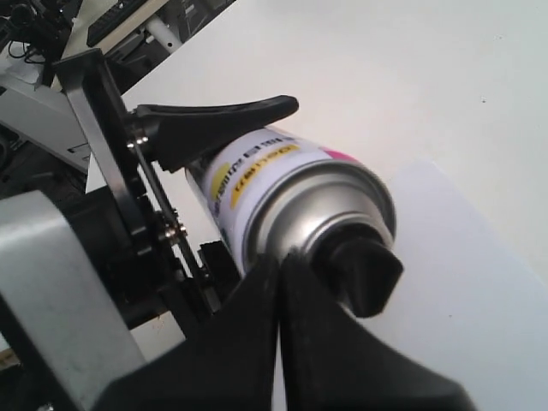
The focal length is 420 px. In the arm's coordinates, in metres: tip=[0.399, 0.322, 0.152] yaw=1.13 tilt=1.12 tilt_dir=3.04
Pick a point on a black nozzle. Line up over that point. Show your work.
Black nozzle: at (364, 268)
Where the gripper would land: (446, 410)
Offset right in the image ≈ 0.023 m, after correcting for the viewing angle (in raw pixels, the point is left of the landing spot)
Offset up in the image ≈ 0.009 m
Image right, in the arm's axes = (cos(yaw), sin(yaw)) = (cos(1.13), sin(1.13)) = (0.427, 0.904)
Image up, in the arm's axes = (-sin(yaw), cos(yaw)) = (-0.904, 0.427)
Move = offset right × image right + offset up × image up = 0.023 × (0.427, 0.904) + 0.009 × (-0.904, 0.427) = (0.002, 0.025) m
Goal = tip + move = (0.399, 0.322) + (0.002, 0.025) = (0.401, 0.347) m
Length of the move = √(0.002² + 0.025²) = 0.025 m
Lined up already (within 0.02 m)? 0.025 ≥ 0.02, so no
